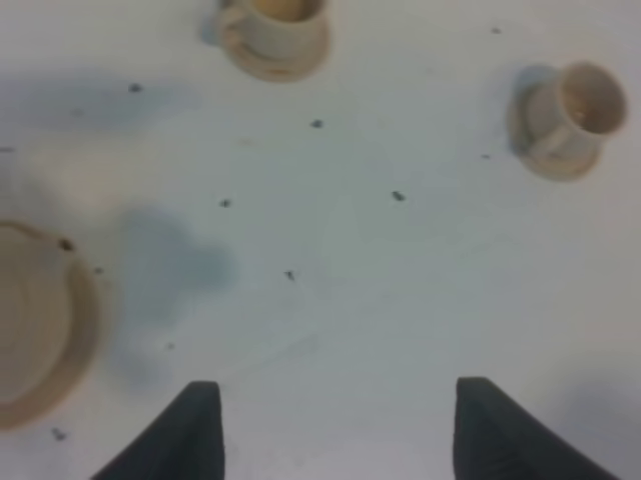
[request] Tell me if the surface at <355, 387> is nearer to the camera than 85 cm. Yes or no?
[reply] yes
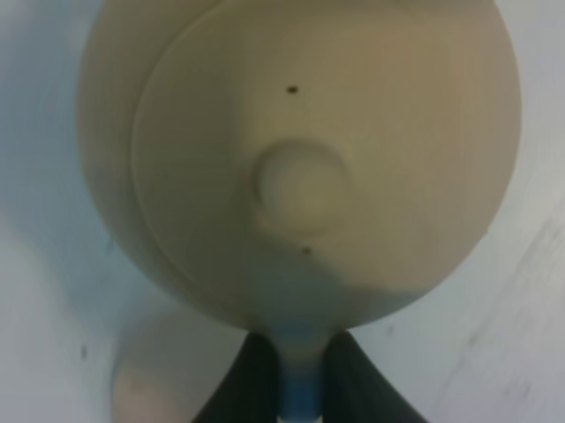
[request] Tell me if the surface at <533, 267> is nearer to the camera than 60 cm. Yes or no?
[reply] yes
